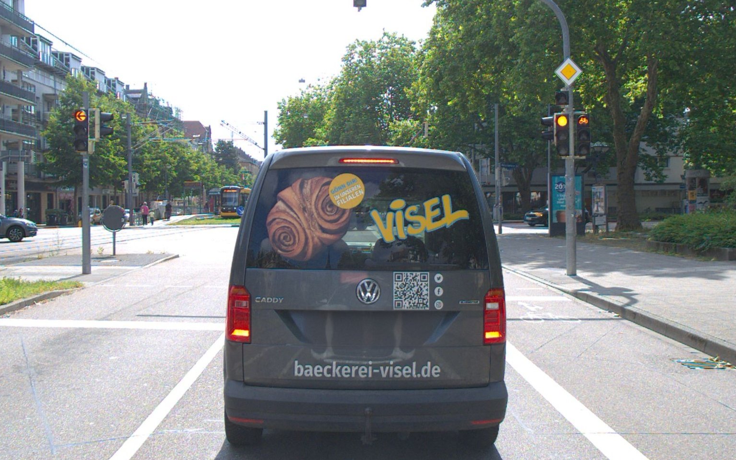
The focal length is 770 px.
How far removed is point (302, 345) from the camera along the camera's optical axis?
4.18 meters

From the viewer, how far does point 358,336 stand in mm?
4258

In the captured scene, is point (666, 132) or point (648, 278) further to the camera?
point (666, 132)

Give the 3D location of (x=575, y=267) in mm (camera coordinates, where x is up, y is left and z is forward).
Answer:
(-794, -4670, 17479)

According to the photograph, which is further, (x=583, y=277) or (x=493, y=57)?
(x=493, y=57)

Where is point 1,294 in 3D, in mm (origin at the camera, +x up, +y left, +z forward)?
(-856, 5103, 10752)

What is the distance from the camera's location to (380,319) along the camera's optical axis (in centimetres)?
438

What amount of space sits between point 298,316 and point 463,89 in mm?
32349

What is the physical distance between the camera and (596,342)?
28.9ft

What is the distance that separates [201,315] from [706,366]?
611 cm

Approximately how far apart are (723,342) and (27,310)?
860 cm

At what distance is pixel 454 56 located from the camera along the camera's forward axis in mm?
36630

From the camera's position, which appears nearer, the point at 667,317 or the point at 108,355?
the point at 108,355

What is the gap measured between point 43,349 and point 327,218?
4.95m

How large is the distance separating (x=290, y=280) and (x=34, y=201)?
3139 inches

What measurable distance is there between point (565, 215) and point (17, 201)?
58.7 meters

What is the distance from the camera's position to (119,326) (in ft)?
30.7

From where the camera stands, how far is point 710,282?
13311 millimetres

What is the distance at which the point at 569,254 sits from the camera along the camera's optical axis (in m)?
20.4

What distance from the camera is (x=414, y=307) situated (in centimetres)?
420

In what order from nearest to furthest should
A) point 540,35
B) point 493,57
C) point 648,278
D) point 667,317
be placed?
point 667,317
point 648,278
point 540,35
point 493,57

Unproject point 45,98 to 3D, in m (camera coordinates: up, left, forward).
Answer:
(12.92, 33.22, 78.80)

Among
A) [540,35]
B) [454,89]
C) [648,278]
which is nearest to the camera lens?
[648,278]
